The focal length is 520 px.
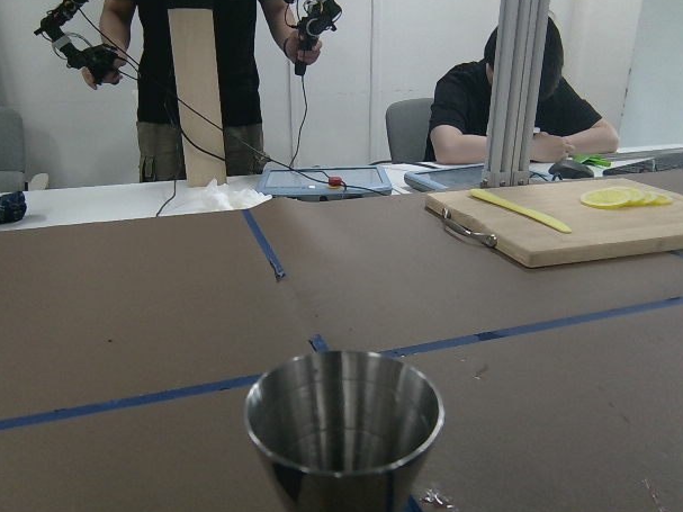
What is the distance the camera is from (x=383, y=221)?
25.95 inches

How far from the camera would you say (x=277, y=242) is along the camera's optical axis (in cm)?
58.6

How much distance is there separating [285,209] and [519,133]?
360mm

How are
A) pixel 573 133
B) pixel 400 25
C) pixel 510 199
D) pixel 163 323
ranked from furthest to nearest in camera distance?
1. pixel 400 25
2. pixel 573 133
3. pixel 510 199
4. pixel 163 323

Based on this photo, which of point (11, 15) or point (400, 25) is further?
point (400, 25)

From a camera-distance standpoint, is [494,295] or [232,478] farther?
[494,295]

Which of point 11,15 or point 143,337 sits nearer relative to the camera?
point 143,337

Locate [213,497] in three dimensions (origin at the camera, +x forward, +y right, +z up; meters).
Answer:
(0.249, -0.061, -0.116)

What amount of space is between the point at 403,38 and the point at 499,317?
248.3 centimetres

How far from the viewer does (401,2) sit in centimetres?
255.2

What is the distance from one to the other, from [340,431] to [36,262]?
49.3 cm

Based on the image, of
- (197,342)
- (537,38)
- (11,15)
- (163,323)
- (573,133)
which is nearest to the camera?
(197,342)

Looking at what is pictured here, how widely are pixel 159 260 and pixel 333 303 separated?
0.207 m

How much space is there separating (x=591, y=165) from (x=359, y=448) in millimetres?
1508

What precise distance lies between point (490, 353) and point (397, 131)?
172.9 cm

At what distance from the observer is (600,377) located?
1.113 feet

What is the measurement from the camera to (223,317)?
0.421m

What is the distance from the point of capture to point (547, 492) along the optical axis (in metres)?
0.251

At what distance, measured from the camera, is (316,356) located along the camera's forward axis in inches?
5.81

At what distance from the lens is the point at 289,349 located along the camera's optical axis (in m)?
0.374

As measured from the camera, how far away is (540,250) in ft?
1.652

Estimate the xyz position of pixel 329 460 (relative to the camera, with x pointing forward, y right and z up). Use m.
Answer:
(0.155, -0.004, -0.061)

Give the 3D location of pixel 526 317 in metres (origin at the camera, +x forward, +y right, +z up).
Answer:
(0.417, 0.147, -0.049)
